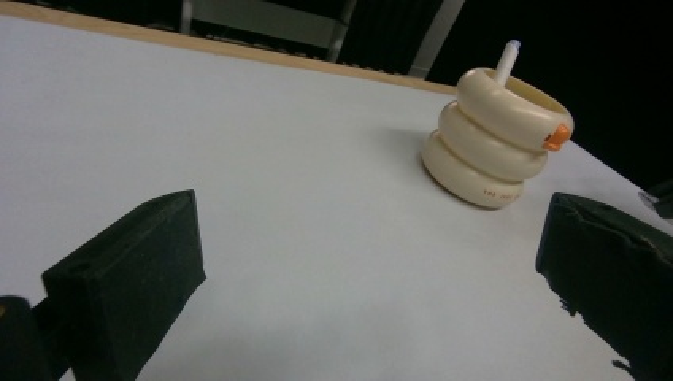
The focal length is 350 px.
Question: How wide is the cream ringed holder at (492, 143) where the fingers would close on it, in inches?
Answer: Around 3.8 in.

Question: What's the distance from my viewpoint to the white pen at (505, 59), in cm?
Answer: Around 28.6 cm.

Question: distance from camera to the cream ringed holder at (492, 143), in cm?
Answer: Around 27.9 cm.

